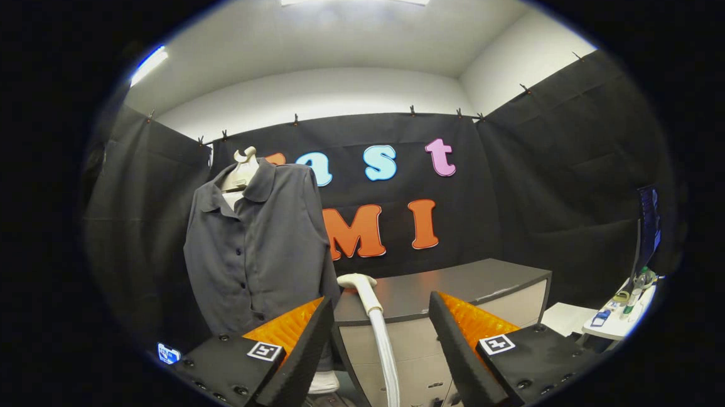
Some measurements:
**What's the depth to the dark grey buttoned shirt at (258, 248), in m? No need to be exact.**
Close to 0.46 m.

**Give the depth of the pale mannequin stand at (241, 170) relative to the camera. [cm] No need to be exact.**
Roughly 55 cm from the viewpoint.

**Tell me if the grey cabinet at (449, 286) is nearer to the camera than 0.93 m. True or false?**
true

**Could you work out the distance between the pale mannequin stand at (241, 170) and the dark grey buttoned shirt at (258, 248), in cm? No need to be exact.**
Roughly 28 cm in a straight line.

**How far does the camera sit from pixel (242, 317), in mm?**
404 mm, roughly.

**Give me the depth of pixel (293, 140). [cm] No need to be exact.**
131 cm, roughly.

